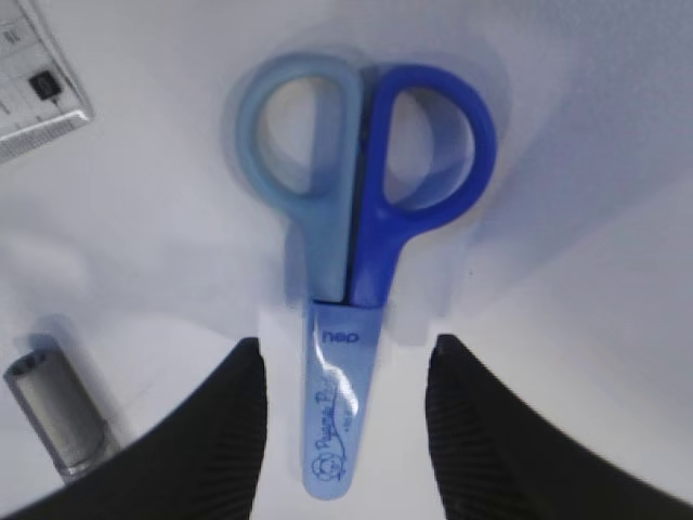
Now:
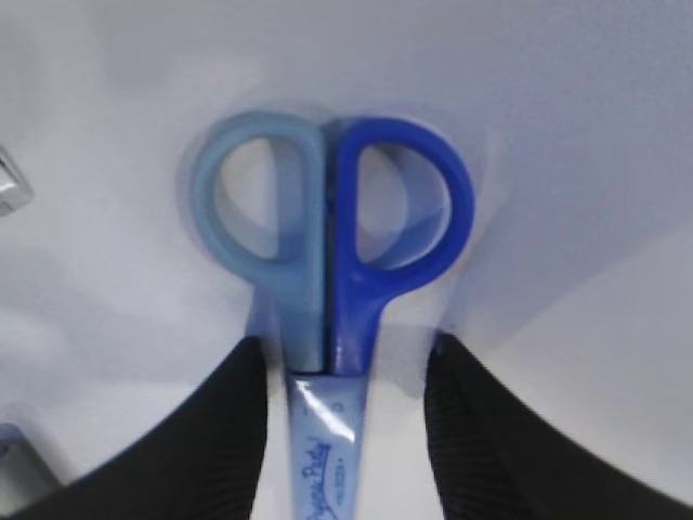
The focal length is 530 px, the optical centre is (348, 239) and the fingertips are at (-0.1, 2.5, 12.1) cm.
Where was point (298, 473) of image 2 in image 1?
[311, 397]
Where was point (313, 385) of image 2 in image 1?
[333, 314]
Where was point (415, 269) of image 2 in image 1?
[437, 209]
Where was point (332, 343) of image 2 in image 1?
[354, 275]
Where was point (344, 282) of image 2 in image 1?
[370, 217]
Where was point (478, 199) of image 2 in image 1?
[499, 149]
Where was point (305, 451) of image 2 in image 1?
[320, 377]
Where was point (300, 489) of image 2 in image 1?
[311, 411]
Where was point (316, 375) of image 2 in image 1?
[337, 305]
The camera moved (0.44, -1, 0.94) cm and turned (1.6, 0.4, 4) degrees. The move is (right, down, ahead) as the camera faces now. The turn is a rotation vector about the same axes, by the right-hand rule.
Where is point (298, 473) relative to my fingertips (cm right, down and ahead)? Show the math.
Same point in image 1: (311, 397)
Lens distortion: small
Corrected for the turn = (311, 397) rotated by (-1.6, -0.4, -4) degrees = (319, 416)
Disparity in y = 416 − 473 = -57 px
Pixels from centre = 416 − 239 = 177 px
Depth = (focal length × move down − pixels from centre × move ahead) / disparity = (530 × (-1) − 177 × 0.94) / (-57) = (-530 − 166.38) / (-57) = -696.38 / (-57) = 12.2 cm
Right of the camera = (x − centre x) × depth / focal length = (298 − 348) × 12.2 / 530 = -1.2 cm
Down from the camera = (y − centre y) × depth / focal length = (473 − 239) × 12.2 / 530 = 5.4 cm
From the fingertips = (right, down, depth) − fingertips = (-1.2, 5.4, 12.2) − (-0.1, 2.5, 12.1) = (-1.1, 2.9, 0.1) cm
Would the fingertips close on that exact spot? no
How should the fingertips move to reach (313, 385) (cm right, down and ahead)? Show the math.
Same point in image 1: (333, 314)
Lens distortion: small
Corrected for the turn = (333, 314) rotated by (-1.6, -0.4, -4) degrees = (335, 330)
Disparity in y = 330 − 385 = -55 px
Pixels from centre = 330 − 239 = 91 px
Depth = (focal length × move down − pixels from centre × move ahead) / disparity = (530 × (-1) − 91 × 0.94) / (-55) = (-530 − 85.54) / (-55) = -615.54 / (-55) = 11.2 cm
Right of the camera = (x − centre x) × depth / focal length = (313 − 348) × 11.2 / 530 = -0.7 cm
Down from the camera = (y − centre y) × depth / focal length = (385 − 239) × 11.2 / 530 = 3.1 cm
From the fingertips = (right, down, depth) − fingertips = (-0.7, 3.1, 11.2) − (-0.1, 2.5, 12.1) = (-0.6, 0.6, -0.9) cm
Would the fingertips close on that exact spot? yes
